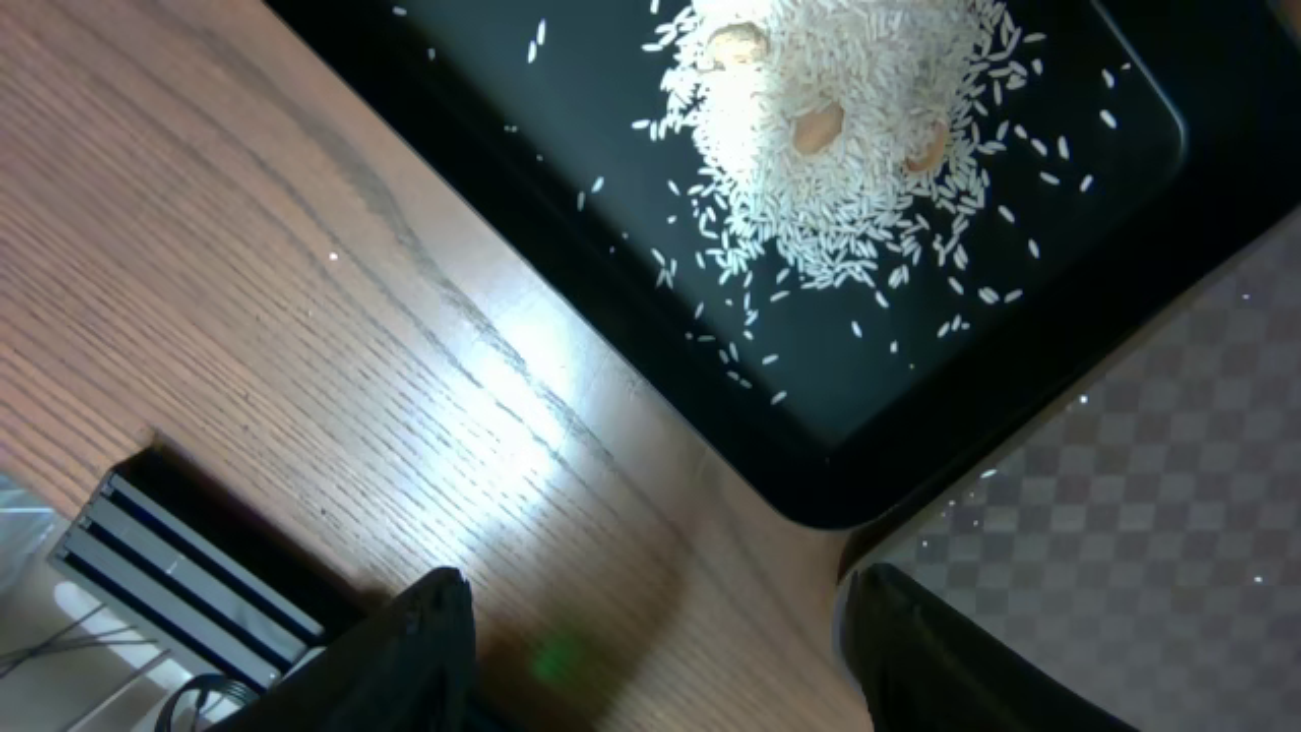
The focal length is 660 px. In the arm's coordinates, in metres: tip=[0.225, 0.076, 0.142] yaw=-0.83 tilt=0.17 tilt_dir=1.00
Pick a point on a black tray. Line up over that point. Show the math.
Black tray: pixel (887, 419)
Where the gripper would land: (672, 341)
Error right in the picture ≈ 0.079 m
Error up in the picture ≈ -0.028 m
Picture right, in the arm's axes = (cos(yaw), sin(yaw)) = (cos(-0.83), sin(-0.83)) = (0.675, -0.738)
Picture up, in the arm's axes = (-sin(yaw), cos(yaw)) = (0.738, 0.675)
Move = error right * picture right + error up * picture up = 0.079 * (0.675, -0.738) + (-0.028) * (0.738, 0.675) = (0.033, -0.077) m
Goal = tip + move = (0.225, 0.076) + (0.033, -0.077) = (0.258, -0.001) m
Length of the move = sqrt(0.033^2 + (-0.077)^2) = 0.084 m
Lined up before the move (within 0.02 m)? 0.084 >= 0.02, so no
